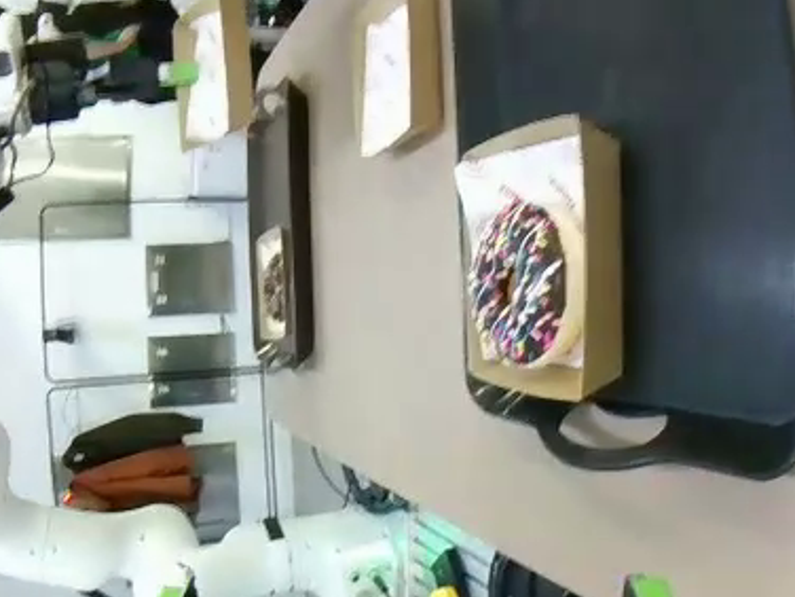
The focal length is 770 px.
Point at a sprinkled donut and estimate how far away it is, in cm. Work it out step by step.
Location: (527, 257)
Endpoints: (522, 365), (527, 204)
Span in pixels = sqrt((527 - 522)^2 + (365 - 204)^2) = 161 px
Actual span: about 9.0 cm
Depth = focal length * actual span / span in pixels = 770 * 9.0 / 161 = 43.0 cm
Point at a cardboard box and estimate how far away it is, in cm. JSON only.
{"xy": [212, 30], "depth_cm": 65.4}
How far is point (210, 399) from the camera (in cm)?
432.9
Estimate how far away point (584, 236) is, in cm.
37.4
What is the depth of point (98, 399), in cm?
409.2
